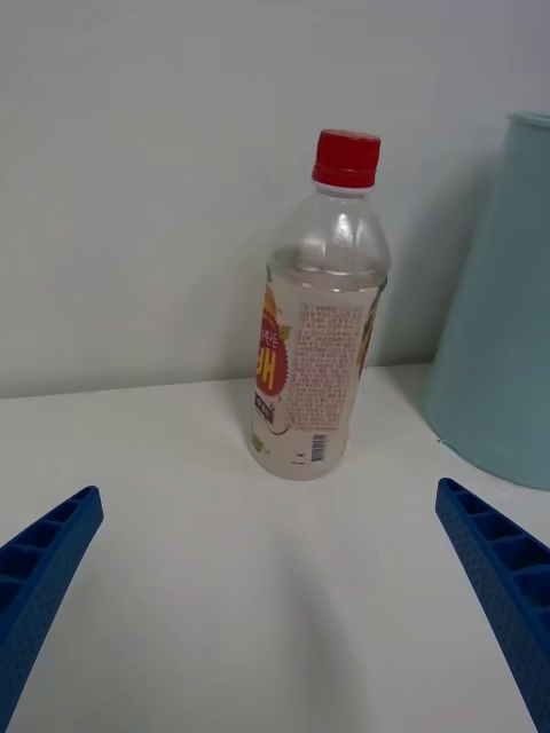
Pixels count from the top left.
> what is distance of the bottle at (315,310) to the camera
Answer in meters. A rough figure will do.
About 0.23 meters.
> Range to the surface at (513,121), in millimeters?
About 264 millimeters.
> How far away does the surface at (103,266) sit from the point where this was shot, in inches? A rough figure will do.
About 13 inches.
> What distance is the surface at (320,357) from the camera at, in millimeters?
About 252 millimeters.
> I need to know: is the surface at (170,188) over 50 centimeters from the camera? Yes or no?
No.
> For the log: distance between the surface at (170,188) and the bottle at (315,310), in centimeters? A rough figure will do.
About 14 centimeters.
